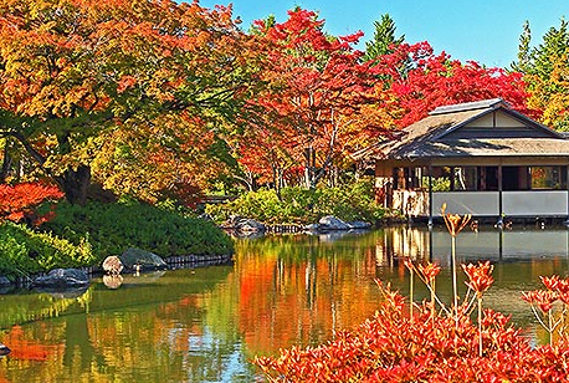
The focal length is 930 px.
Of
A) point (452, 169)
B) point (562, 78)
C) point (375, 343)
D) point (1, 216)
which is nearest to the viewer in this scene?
point (375, 343)

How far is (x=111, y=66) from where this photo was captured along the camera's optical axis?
58.4ft

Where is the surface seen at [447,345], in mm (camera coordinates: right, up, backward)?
(783, -735, -4476)

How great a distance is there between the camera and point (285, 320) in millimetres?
11751

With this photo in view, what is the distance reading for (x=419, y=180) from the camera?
2933 cm

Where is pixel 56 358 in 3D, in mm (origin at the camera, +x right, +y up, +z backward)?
(-2401, -1759, -9986)

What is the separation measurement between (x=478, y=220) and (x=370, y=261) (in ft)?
34.0

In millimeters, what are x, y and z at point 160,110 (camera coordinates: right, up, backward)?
(-2413, 1590, -18299)

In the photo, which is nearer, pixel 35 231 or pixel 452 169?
pixel 35 231

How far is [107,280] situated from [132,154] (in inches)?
116

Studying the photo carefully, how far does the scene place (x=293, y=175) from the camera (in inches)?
1291

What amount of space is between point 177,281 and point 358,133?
47.9 feet

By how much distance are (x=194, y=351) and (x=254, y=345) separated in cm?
65

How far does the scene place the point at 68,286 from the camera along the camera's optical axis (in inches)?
608

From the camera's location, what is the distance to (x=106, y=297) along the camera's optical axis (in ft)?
46.5

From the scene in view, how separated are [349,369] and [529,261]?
14378mm

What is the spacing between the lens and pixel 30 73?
17.7 meters

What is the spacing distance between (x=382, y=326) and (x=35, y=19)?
14.8m

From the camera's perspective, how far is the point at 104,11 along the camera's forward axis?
1769 cm

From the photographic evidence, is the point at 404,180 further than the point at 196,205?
Yes

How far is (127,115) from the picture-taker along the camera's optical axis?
1810 cm

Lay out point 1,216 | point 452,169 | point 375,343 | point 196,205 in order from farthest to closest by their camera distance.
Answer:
1. point 452,169
2. point 196,205
3. point 1,216
4. point 375,343

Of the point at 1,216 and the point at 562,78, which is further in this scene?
the point at 562,78
